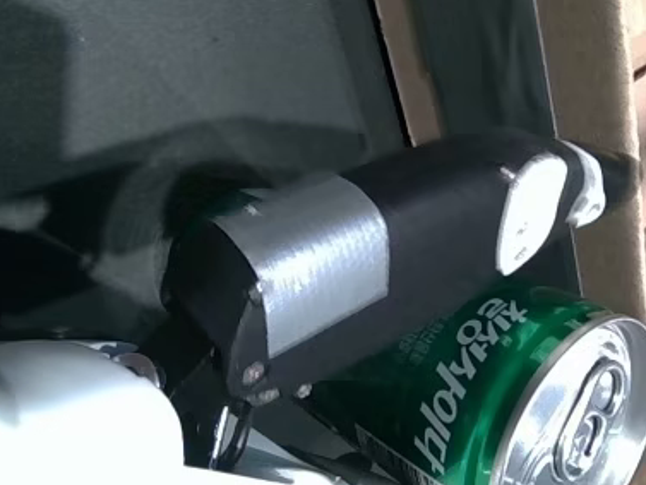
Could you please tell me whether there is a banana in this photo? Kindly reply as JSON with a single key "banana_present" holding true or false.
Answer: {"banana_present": false}
Depth reading at point <388, 40> (m)?
Answer: about 0.228 m
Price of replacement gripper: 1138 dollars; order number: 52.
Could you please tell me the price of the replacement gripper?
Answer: The replacement gripper costs 1138 dollars.
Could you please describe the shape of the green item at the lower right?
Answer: It is cylindrical, with a round end.
Tell me the distance between the camera and the can seen at <490, 407>. Use m.
Answer: about 0.115 m
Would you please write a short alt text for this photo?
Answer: A green drink can lies beside a black object with a shiny silver patch.
